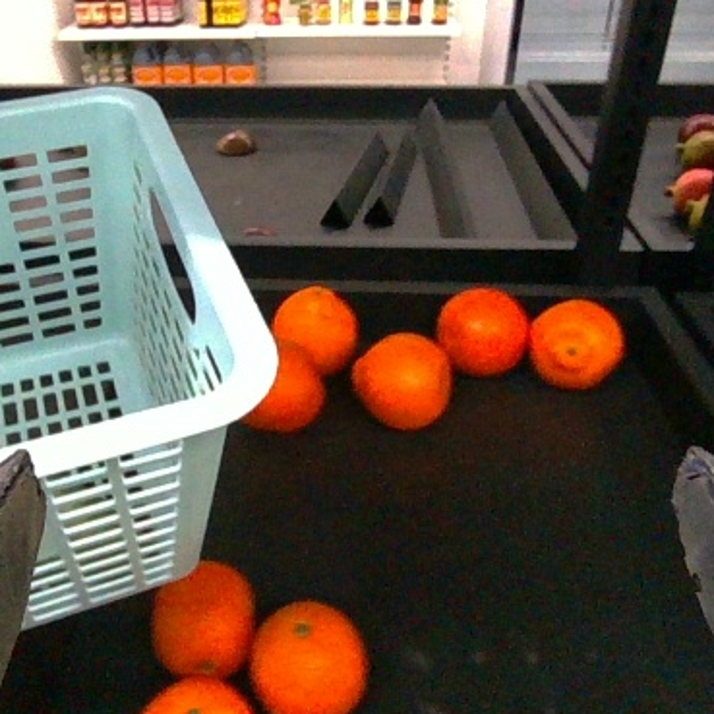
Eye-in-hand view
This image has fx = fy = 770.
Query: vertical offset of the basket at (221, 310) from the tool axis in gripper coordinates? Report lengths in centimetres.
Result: Move 10.9 cm down.
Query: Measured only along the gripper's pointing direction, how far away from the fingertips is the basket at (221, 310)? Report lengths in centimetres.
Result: The basket at (221, 310): 22.2 cm.
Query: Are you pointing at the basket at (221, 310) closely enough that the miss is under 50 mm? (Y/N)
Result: N
